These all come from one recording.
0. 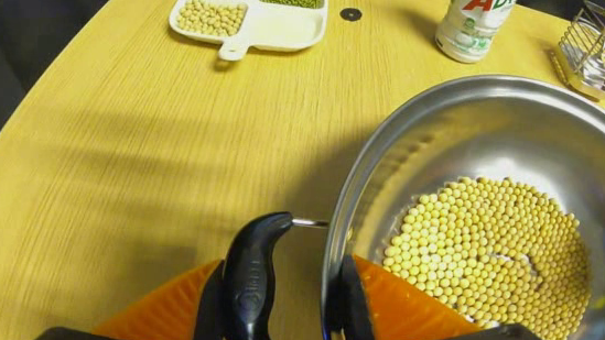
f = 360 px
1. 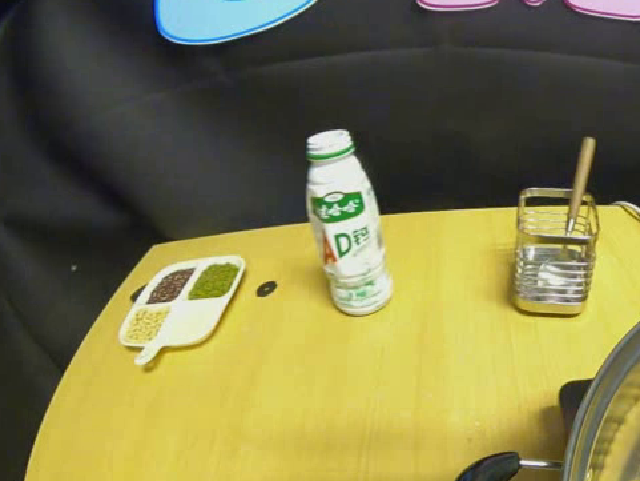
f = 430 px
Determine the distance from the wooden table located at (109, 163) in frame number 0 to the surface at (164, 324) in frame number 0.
About 16.6 cm.
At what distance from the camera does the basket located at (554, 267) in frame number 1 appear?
33.3 cm from the camera.
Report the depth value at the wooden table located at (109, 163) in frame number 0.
22.1 cm from the camera.
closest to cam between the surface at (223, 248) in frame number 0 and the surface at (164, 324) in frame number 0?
That would be the surface at (164, 324) in frame number 0.
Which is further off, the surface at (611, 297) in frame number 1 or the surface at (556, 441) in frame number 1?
That's the surface at (611, 297) in frame number 1.
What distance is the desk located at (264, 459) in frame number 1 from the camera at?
Estimated at 31.0 cm.
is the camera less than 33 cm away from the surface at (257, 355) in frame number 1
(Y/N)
N
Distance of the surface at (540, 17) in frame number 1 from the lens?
49.1 cm from the camera.
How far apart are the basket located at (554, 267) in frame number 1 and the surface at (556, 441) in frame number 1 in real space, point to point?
About 17.7 cm.
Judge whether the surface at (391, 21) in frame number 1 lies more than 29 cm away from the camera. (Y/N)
Y
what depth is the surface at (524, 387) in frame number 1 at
About 29.0 cm.
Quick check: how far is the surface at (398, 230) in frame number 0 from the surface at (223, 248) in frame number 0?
That's roughly 10.8 cm.
